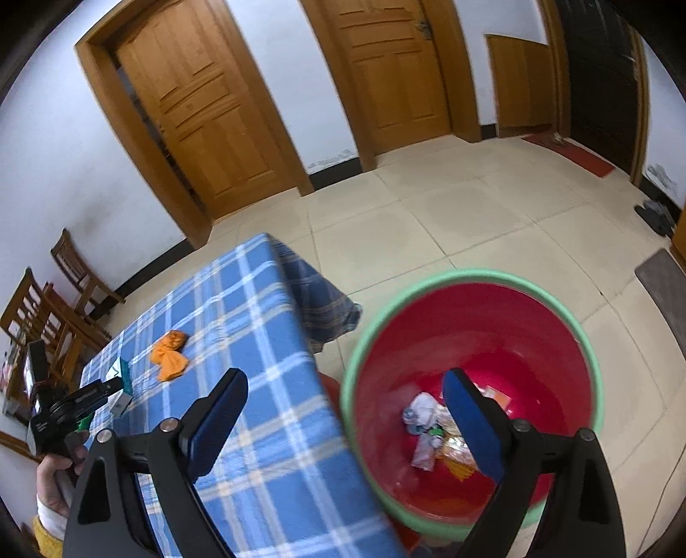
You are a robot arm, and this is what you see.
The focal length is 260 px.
What's the distance to pixel 329,245 from the camera position? Report lengths in feet. No need to be exact.
4ft.
Which one is more in the foreground, pixel 191,179 or pixel 145,145?
Pixel 145,145.
Find the real distance, not the image one, between pixel 323,85 and pixel 329,245. Report lengths in feet. No need to be exact.
3ft.
Please determine how far apart pixel 329,114 and pixel 379,322 are. Report lengths in feet. No need to be exact.
5ft.
What's the camera depth reading for pixel 323,85? Report lengths in feet. No need to be exact.
4ft.
Which object has the greater depth, pixel 379,322 or pixel 329,114?
Pixel 329,114.
